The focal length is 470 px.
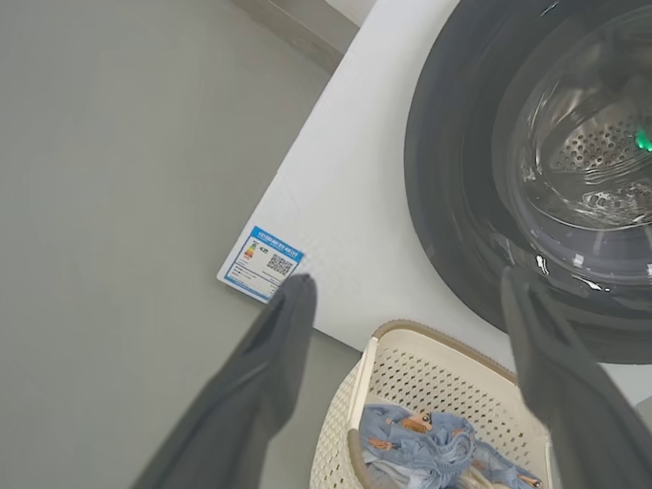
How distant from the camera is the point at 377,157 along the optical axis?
0.457 m

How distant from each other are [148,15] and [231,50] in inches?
6.14

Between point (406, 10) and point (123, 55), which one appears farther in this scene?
point (123, 55)

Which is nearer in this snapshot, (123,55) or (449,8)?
(449,8)

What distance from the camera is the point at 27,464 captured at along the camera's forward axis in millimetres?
441

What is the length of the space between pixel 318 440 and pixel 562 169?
1.291 feet

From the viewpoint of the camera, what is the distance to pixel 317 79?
3.566 ft

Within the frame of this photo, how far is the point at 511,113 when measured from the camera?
401 millimetres

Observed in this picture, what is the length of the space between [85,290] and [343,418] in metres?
0.300

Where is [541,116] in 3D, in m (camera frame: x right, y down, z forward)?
(0.203, -0.121, 0.414)

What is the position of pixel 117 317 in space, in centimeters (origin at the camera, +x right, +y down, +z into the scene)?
(-21.2, 7.4, 55.3)

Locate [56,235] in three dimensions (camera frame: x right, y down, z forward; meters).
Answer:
(-0.287, -0.012, 0.576)

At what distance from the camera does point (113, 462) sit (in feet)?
1.539

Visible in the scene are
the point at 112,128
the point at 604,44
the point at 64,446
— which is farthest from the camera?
the point at 112,128

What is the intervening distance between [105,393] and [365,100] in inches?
14.37

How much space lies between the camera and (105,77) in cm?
77.7

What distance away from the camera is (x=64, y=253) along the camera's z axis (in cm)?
57.0

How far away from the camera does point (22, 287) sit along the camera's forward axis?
1.724 feet

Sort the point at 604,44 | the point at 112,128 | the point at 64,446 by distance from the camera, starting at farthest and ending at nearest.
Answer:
1. the point at 112,128
2. the point at 64,446
3. the point at 604,44

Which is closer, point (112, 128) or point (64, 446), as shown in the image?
point (64, 446)

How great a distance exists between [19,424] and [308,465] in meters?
0.268

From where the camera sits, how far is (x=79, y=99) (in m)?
0.721

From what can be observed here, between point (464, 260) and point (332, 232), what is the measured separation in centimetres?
14.7
